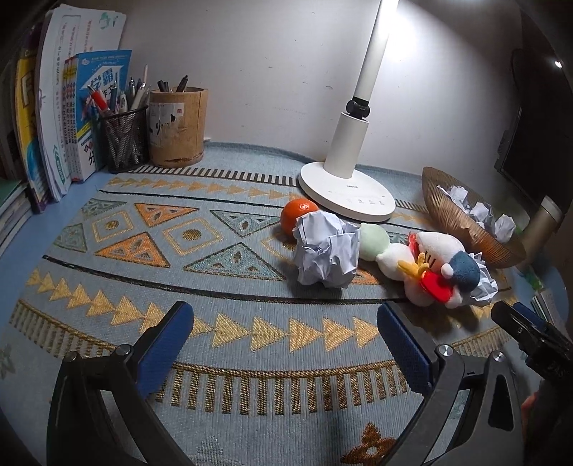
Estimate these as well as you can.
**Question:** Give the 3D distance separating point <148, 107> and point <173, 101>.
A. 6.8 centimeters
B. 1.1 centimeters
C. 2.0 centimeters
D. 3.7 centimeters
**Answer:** A

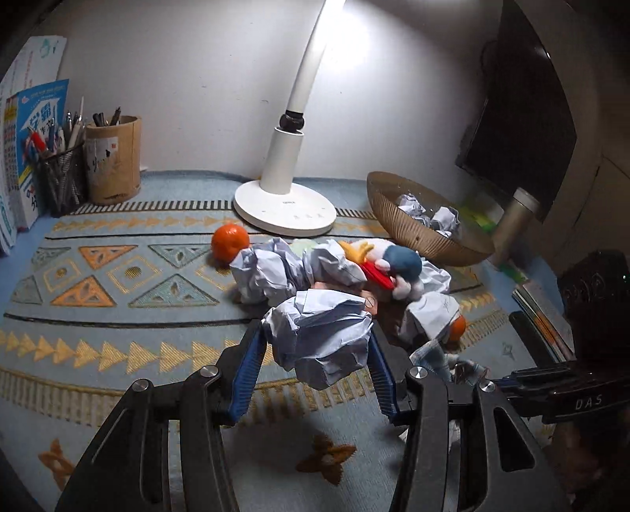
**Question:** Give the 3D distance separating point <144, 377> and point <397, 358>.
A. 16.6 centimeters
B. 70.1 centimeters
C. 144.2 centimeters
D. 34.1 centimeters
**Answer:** A

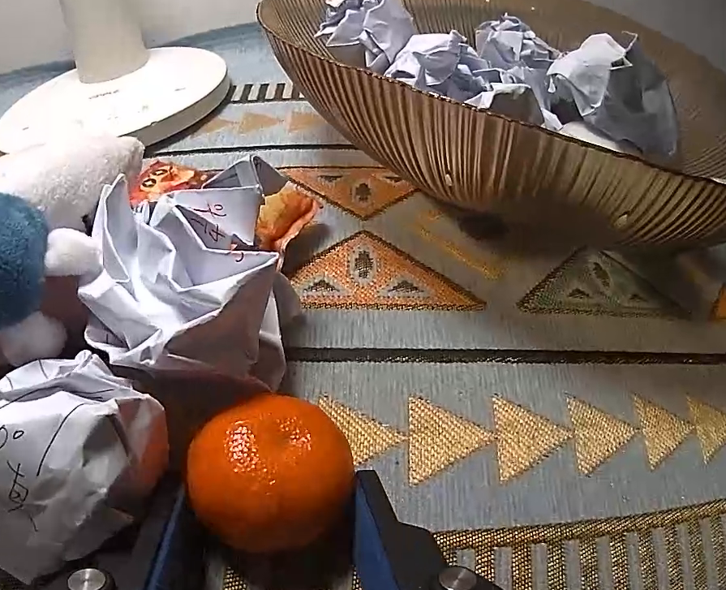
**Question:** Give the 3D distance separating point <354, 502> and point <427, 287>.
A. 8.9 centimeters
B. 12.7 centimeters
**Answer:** A

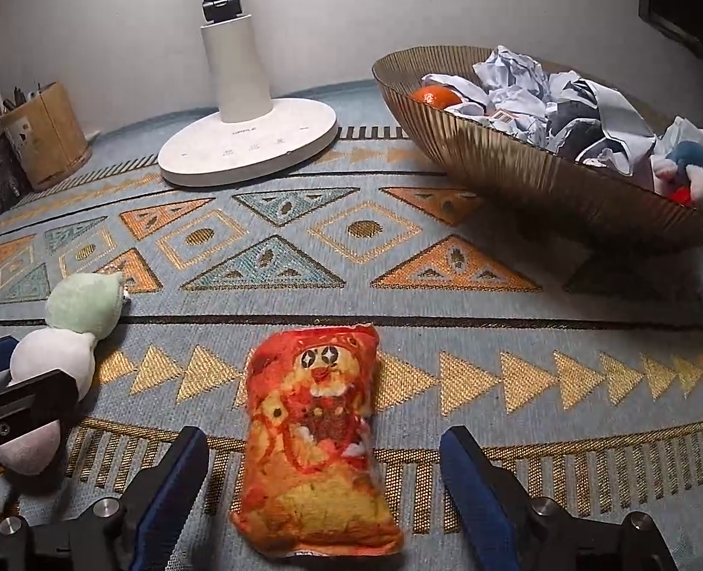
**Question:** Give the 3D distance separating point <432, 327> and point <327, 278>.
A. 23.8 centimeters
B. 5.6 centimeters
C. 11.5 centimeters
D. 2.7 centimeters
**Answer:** B

